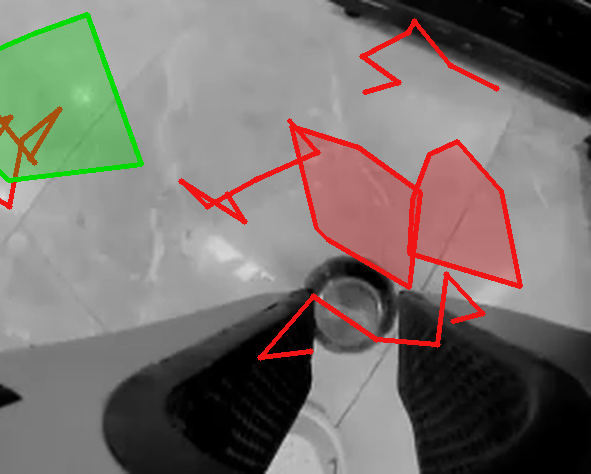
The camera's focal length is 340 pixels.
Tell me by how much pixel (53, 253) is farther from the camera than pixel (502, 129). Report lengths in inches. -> 3.2 inches
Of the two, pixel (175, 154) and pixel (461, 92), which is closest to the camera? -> pixel (461, 92)
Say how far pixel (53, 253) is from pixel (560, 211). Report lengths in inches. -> 21.6 inches
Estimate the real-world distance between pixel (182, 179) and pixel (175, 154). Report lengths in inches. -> 1.2 inches
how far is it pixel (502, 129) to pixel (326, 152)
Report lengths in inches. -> 7.4 inches
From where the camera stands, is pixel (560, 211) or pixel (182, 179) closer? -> pixel (560, 211)
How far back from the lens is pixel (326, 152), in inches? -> 13.3 inches
